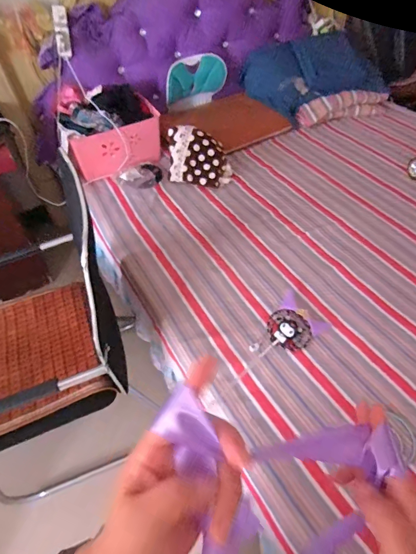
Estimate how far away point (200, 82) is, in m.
1.697
